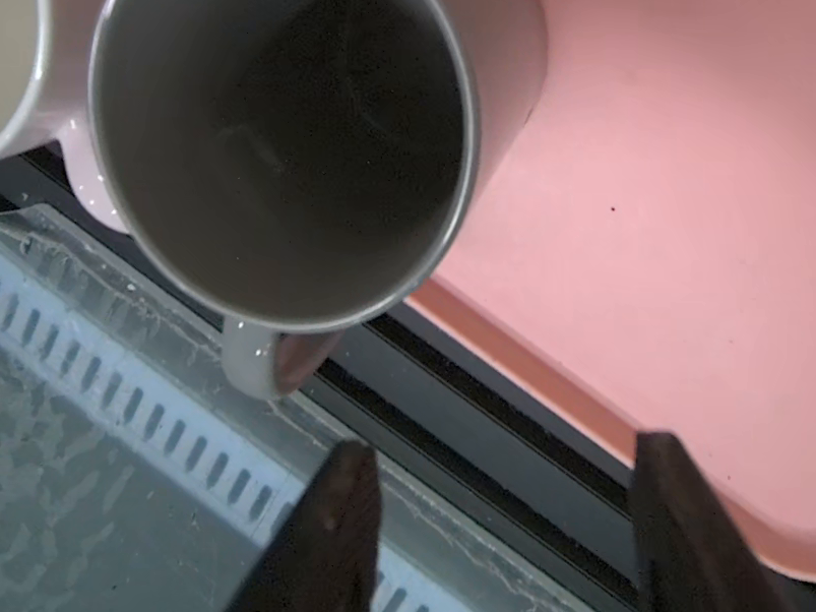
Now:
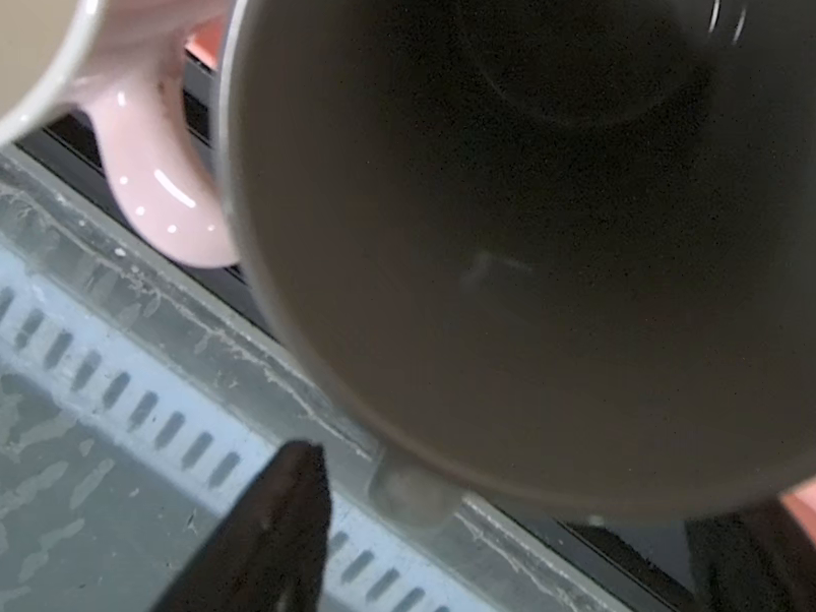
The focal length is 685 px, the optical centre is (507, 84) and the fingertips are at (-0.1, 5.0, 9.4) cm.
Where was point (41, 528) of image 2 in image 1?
[81, 533]
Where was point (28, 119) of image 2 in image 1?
[10, 138]
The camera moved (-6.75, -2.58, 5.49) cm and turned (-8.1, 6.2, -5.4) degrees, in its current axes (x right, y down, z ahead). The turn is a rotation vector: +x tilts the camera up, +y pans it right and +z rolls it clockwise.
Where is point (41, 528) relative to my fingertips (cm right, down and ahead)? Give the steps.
In image 1: (81, 533)
Lens distortion: small
With the camera's turn undone = (81, 533) rotated by (8.1, -6.2, 5.4) degrees = (-28, 390)
Parallax in y = 390 − 528 = -138 px
Pixels from centre = 390 − 84 = 306 px
Depth = (focal length × move down − pixels from centre × move ahead) / parallax = (685 × (-2.58) − 306 × 5.49) / (-138) = (-1767.3 − 1679.94) / (-138) = -3447.24 / (-138) = 25.0 cm
Right of the camera ≈ -17.1 cm
Down from the camera ≈ 15.2 cm
Offset = (right, down, depth) − fingertips = (-17.1, 15.2, 25.0) − (-0.1, 5.0, 9.4) = (-17.0, 10.2, 15.6) cm
Would the fingertips close on that exact spot? no
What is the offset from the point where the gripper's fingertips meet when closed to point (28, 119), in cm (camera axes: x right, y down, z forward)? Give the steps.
In image 1: (10, 138)
Lens distortion: small
With the camera's turn undone = (10, 138) rotated by (8.1, -6.2, 5.4) degrees = (-114, -14)
Parallax in x = -114 − 28 = -142 px
Pixels from centre = -114 − 507 = -621 px
Depth = (focal length × move right − pixels from centre × move ahead) / parallax = (685 × (-6.75) − (-621) × 5.49) / (-142) = (-4623.75 − (-3409.29)) / (-142) = -1214.46 / (-142) = 8.6 cm
Right of the camera = (x − centre x) × depth / focal length = (28 − 507) × 8.6 / 685 = -6.0 cm
Down from the camera = (y − centre y) × depth / focal length = (119 − 84) × 8.6 / 685 = 0.4 cm
Offset = (right, down, depth) − fingertips = (-6.0, 0.4, 8.6) − (-0.1, 5.0, 9.4) = (-5.9, -4.6, -0.8) cm
Would the fingertips close on that exact spot? no
